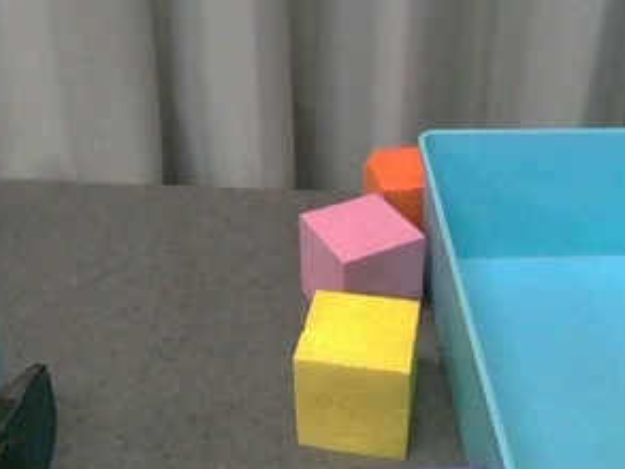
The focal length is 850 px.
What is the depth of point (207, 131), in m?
0.709
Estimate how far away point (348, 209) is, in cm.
55.2
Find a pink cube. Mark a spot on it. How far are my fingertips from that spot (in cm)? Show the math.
Where the fingertips would meet: at (383, 388), depth ≈ 10.0 cm
Pink cube: at (361, 250), depth ≈ 51.0 cm
Forward = object depth − fingertip depth = 51.0 − 10.0 = 41.0 cm
Right of the fingertips ≈ 1.9 cm
Down from the fingertips ≈ 0.9 cm
Straight-line distance = √(forward² + right² + down²) = √(41.0² + 1.9² + 0.9²) = 41.1 cm
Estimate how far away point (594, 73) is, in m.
0.650
